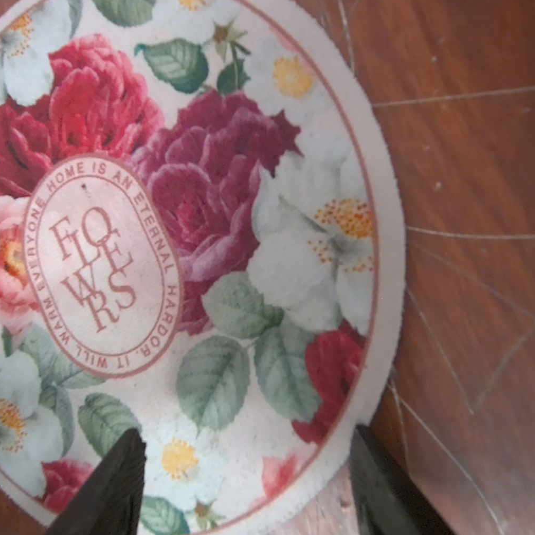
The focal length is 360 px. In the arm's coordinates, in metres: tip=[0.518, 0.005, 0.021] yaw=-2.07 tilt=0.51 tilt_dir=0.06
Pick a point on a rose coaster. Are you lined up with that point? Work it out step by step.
Rose coaster: pixel (157, 237)
Going straight down, the gripper lands at: (261, 433)
Error right in the image ≈ -0.034 m
Error up in the image ≈ 0.052 m
Image right, in the arm's axes = (cos(yaw), sin(yaw)) = (cos(-2.07), sin(-2.07)) = (-0.479, -0.878)
Image up, in the arm's axes = (-sin(yaw), cos(yaw)) = (0.878, -0.479)
Move = error right * image right + error up * image up = -0.034 * (-0.479, -0.878) + 0.052 * (0.878, -0.479) = (0.062, 0.005) m
Goal = tip + move = (0.518, 0.005) + (0.062, 0.005) = (0.580, 0.010) m
Length of the move = sqrt(0.062^2 + 0.005^2) = 0.062 m
Lined up (within 0.02 m)? 0.062 >= 0.02, so no
